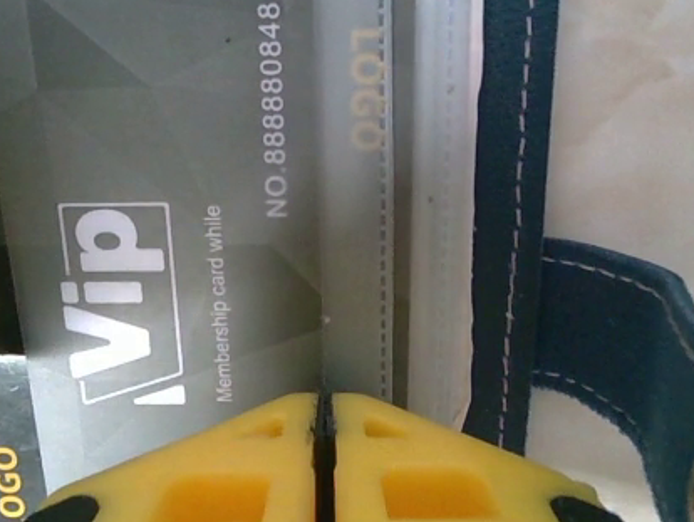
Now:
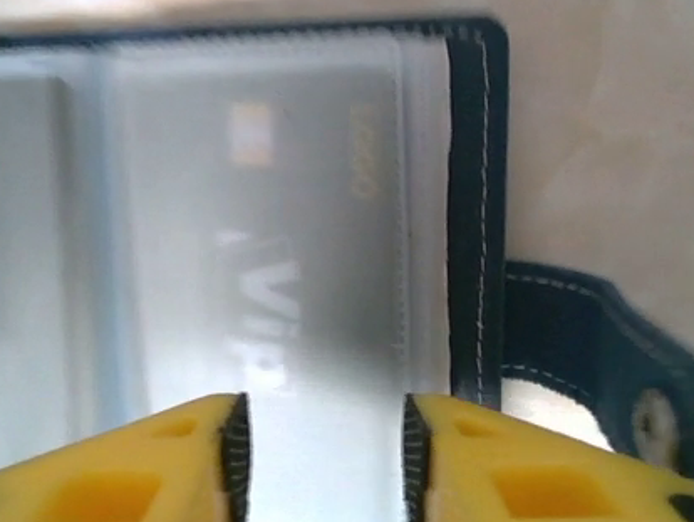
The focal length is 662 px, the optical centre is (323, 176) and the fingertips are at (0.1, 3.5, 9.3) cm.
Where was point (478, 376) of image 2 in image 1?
[504, 379]
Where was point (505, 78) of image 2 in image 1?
out of view
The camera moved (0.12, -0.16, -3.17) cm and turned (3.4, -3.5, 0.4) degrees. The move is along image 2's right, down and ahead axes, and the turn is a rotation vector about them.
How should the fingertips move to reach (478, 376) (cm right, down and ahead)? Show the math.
In image 1: (504, 379)
Lens distortion: small
Without the rotation = (504, 379) rotated by (-3.4, 3.5, -0.4) degrees = (554, 426)
Parallax in x = 554 - 478 = 76 px
Pixels from centre = 554 - 323 = 231 px
Depth = (focal length * move right - pixels from centre * move ahead) / parallax = (662 * 0.12 - 231 * (-3.17)) / 76 = (79.44 - (-732.27)) / 76 = 811.71 / 76 = 10.7 cm
Right of the camera = (x - centre x) * depth / focal length = (478 - 323) * 10.7 / 662 = 2.5 cm
Down from the camera = (y - centre y) * depth / focal length = (376 - 176) * 10.7 / 662 = 3.2 cm
Offset = (right, down, depth) - fingertips = (2.5, 3.2, 10.7) - (0.1, 3.5, 9.3) = (2.4, -0.3, 1.4) cm
Between the fingers? maybe
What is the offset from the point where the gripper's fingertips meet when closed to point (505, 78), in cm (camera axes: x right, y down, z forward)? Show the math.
In image 1: out of view, so can't triangulate
Depth ≈ 11.3 cm
Right of the camera = (x - centre x) * depth / focal length = (505 - 323) * 11.3 / 662 = 3.1 cm
Down from the camera = (y - centre y) * depth / focal length = (78 - 176) * 11.3 / 662 = -1.7 cm
Offset = (right, down, depth) - fingertips = (3.1, -1.7, 11.3) - (0.1, 3.5, 9.3) = (3.0, -5.2, 2.0) cm
Between the fingers? no
